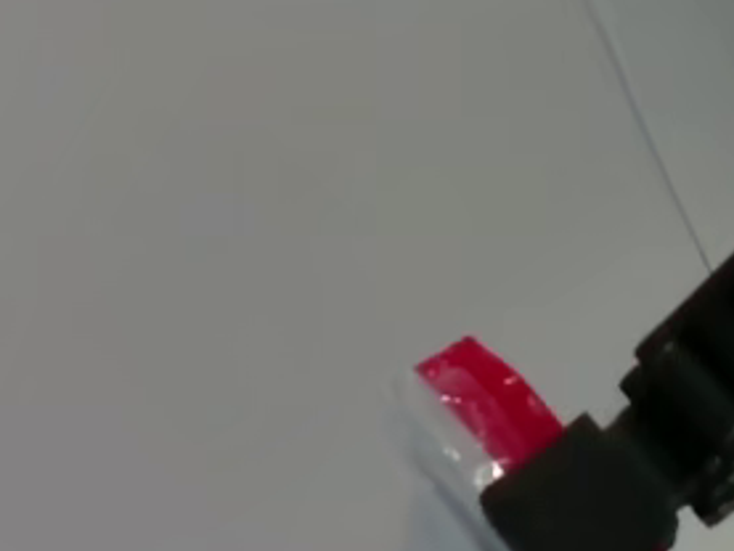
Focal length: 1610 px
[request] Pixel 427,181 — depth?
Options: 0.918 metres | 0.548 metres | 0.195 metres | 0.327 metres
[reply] 0.548 metres
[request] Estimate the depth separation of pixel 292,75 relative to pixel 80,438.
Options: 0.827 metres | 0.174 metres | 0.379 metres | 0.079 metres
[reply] 0.079 metres
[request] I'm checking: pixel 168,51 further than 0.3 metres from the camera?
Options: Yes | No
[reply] Yes
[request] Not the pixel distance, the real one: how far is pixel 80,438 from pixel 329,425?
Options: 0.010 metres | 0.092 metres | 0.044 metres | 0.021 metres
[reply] 0.092 metres
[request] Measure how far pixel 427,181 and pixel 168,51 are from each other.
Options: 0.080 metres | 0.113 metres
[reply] 0.113 metres
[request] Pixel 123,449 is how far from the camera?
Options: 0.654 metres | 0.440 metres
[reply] 0.440 metres
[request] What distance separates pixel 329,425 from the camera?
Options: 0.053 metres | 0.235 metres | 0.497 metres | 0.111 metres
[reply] 0.497 metres
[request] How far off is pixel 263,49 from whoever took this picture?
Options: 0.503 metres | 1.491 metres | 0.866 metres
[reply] 0.503 metres
